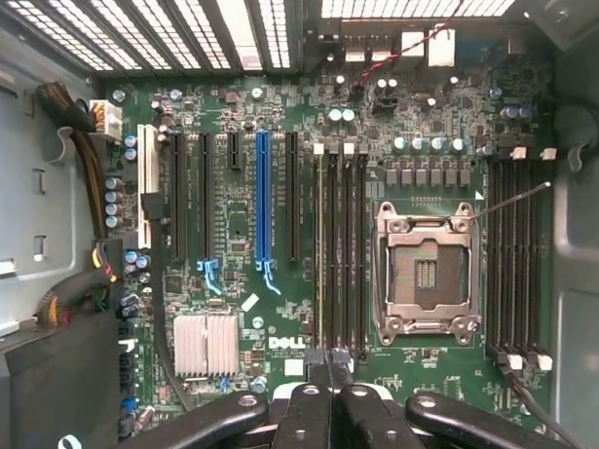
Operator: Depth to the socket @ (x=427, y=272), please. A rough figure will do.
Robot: 0.27 m
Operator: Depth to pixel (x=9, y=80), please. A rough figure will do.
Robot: 0.20 m
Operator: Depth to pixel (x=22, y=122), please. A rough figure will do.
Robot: 0.21 m
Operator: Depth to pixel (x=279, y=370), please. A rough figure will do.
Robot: 0.28 m
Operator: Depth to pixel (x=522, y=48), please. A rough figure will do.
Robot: 0.25 m
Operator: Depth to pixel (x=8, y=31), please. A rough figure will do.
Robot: 0.20 m
